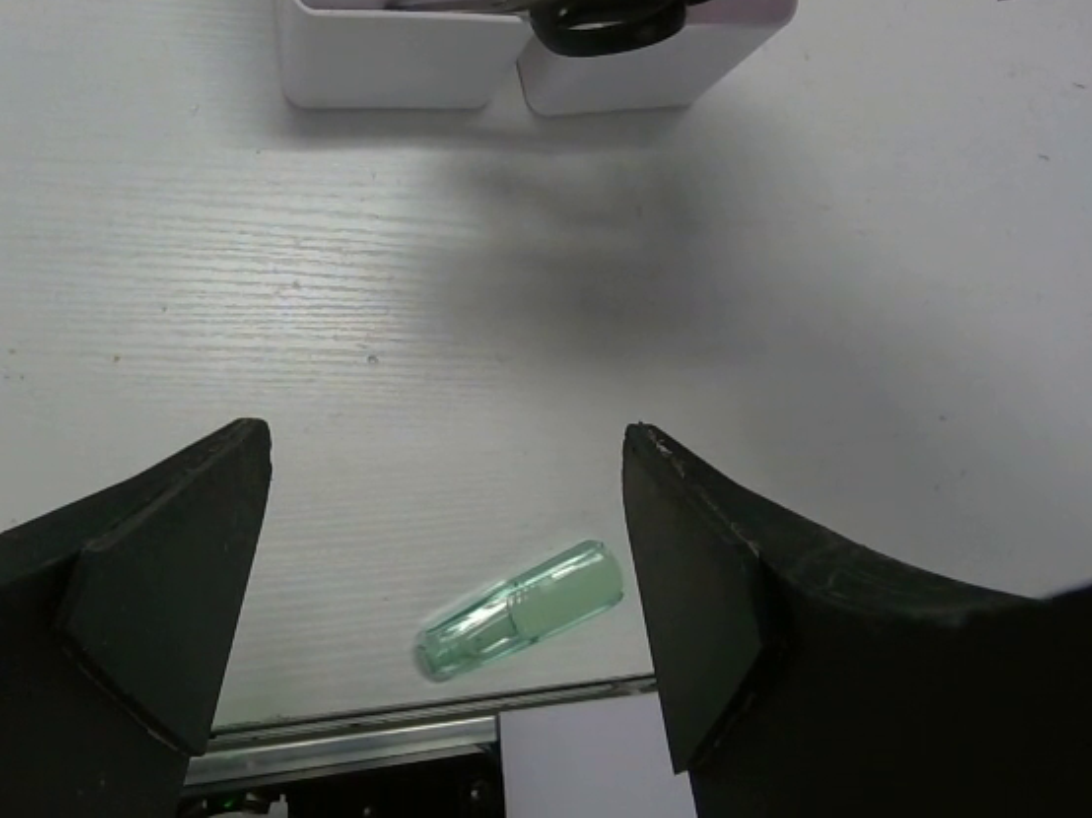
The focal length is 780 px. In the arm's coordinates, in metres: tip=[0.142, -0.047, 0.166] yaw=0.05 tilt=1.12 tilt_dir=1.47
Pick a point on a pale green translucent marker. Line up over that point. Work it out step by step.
Pale green translucent marker: at (574, 586)
Going straight down, the gripper lands at: (336, 479)
Offset right in the picture ≈ 0.094 m
Offset up in the picture ≈ -0.041 m
Picture right, in the arm's axes = (cos(yaw), sin(yaw)) = (cos(0.05), sin(0.05)) = (0.999, 0.050)
Picture up, in the arm's axes = (-sin(yaw), cos(yaw)) = (-0.050, 0.999)
Move = offset right * picture right + offset up * picture up = 0.094 * (0.999, 0.050) + (-0.041) * (-0.050, 0.999) = (0.096, -0.036) m
Target = tip + move = (0.142, -0.047) + (0.096, -0.036) = (0.238, -0.083) m
Distance to move = sqrt(0.096^2 + (-0.036)^2) = 0.103 m
Lined up before moving (within 0.02 m)? 0.103 >= 0.02, so no
